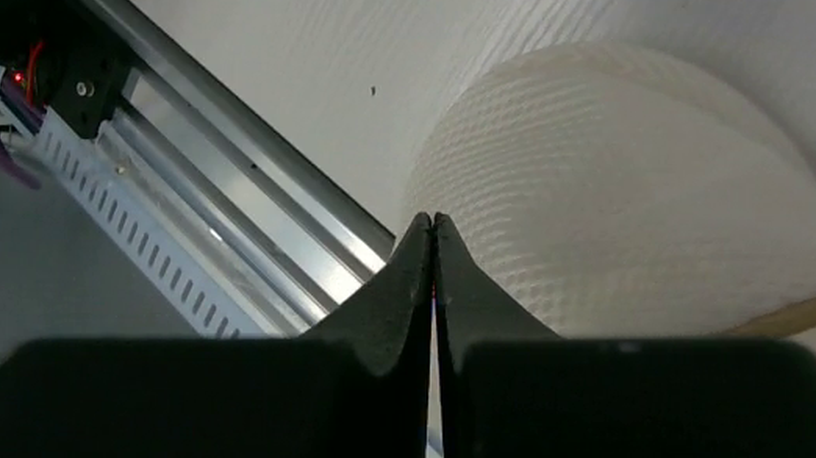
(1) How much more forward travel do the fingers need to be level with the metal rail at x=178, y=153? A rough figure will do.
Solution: 15 cm.
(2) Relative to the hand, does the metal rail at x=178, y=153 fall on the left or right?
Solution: Left.
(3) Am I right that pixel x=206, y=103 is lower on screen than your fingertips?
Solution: No.
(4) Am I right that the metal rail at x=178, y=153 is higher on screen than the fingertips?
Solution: Yes.
